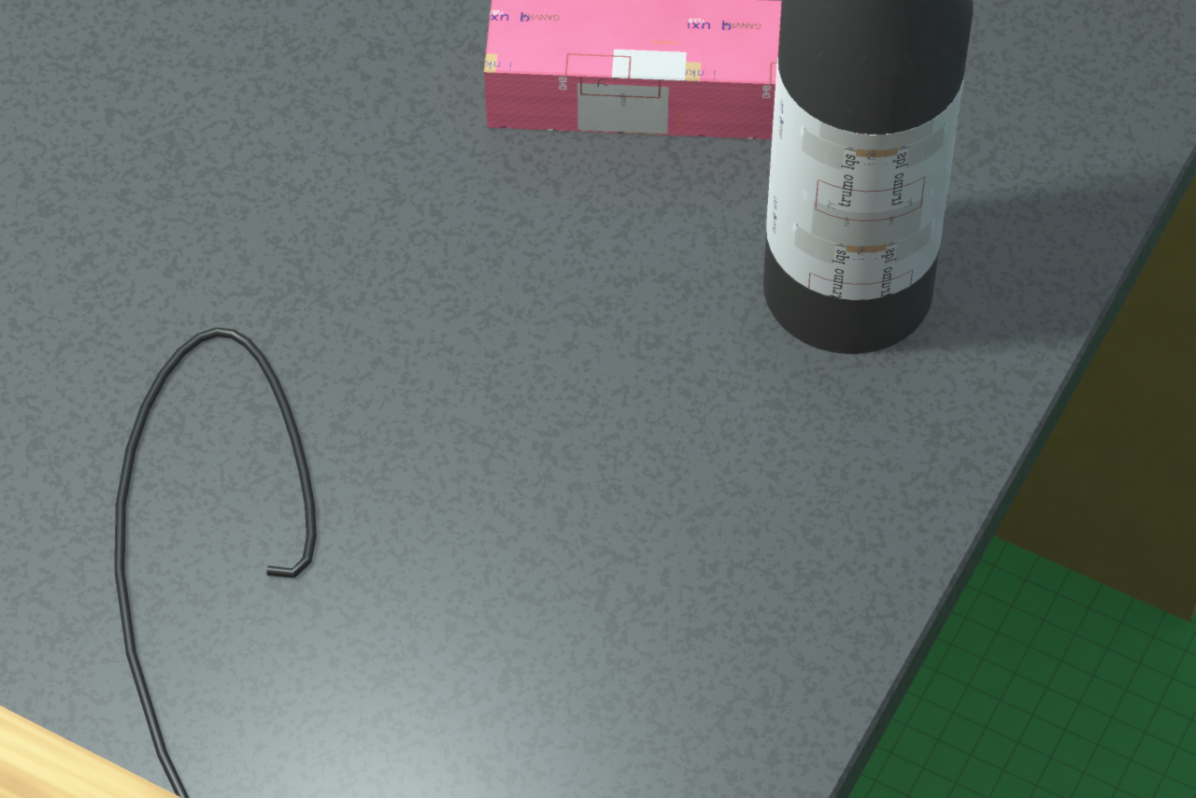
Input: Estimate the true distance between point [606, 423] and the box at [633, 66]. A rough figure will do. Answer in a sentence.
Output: The Euclidean distance from point [606, 423] to the box at [633, 66] measures 17 centimetres.
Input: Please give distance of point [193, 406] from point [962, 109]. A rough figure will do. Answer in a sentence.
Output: Point [193, 406] and point [962, 109] are 38 centimetres apart.
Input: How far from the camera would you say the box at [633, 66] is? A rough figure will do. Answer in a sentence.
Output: In this image, the depth of the box at [633, 66] is roughly 139 centimetres.
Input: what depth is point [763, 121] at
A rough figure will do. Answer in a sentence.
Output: Along the camera's viewing axis, point [763, 121] is 140 centimetres out.
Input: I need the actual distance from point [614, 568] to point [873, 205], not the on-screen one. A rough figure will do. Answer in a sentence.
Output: A straight line from point [614, 568] to point [873, 205] would be 19 centimetres long.
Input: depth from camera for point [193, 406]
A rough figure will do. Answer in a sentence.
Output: The estimated depth of point [193, 406] from the camera is 133 centimetres.
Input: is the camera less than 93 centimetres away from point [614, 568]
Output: Nope.
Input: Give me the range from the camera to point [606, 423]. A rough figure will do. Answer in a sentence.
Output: The distance from the camera to point [606, 423] is 132 centimetres.
